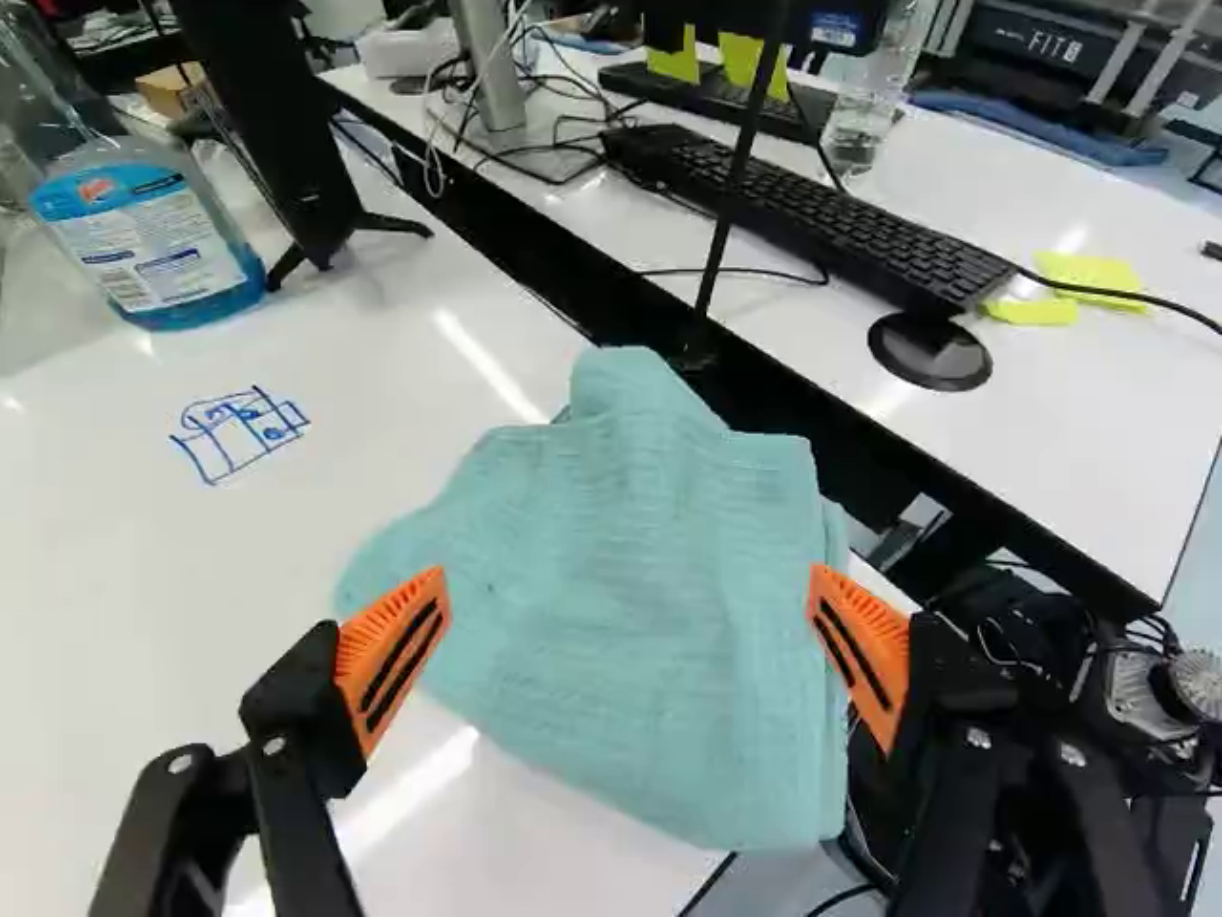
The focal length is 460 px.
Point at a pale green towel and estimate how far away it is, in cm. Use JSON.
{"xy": [611, 593], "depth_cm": 21.4}
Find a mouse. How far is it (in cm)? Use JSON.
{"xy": [930, 352], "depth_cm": 34.5}
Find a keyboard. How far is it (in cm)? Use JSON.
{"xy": [823, 214], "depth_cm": 41.4}
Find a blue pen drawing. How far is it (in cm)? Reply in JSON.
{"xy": [241, 430], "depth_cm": 30.8}
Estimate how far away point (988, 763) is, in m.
0.10
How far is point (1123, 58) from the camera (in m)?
2.09
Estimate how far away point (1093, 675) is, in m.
0.61
